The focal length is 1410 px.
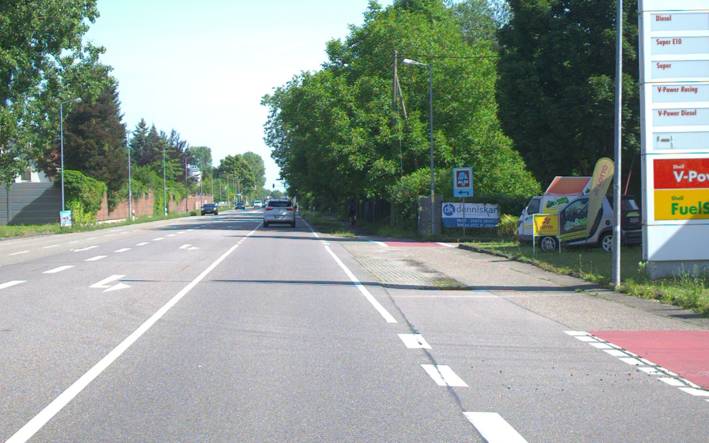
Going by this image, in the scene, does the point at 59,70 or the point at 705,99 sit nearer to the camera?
the point at 705,99

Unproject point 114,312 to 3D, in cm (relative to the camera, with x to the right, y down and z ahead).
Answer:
(-316, 119, 1853)

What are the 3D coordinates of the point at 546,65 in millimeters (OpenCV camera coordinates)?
(7353, -5953, 54168)

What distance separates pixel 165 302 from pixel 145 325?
3.32m

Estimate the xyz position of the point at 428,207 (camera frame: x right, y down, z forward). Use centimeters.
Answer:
(328, -60, 6298)

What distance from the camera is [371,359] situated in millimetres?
13287

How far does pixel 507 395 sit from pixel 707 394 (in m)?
1.71

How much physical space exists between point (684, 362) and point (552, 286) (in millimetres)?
11720

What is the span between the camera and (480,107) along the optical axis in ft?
243

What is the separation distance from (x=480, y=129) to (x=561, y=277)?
143ft

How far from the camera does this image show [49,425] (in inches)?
367

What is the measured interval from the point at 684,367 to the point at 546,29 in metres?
42.5

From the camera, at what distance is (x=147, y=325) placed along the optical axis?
16590 millimetres

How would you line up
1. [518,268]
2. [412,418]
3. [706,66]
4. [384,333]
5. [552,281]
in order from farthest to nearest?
[518,268]
[552,281]
[706,66]
[384,333]
[412,418]

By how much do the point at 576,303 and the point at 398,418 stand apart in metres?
11.6

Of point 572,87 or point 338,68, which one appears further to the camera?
point 338,68

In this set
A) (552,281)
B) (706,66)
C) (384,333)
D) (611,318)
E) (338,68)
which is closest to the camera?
(384,333)

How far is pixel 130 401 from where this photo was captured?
10.4 metres

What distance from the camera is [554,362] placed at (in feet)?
43.6

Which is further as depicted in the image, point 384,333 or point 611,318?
point 611,318

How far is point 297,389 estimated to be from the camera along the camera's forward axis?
36.6 feet

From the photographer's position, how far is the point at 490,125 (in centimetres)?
7085

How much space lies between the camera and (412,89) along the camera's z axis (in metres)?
71.7
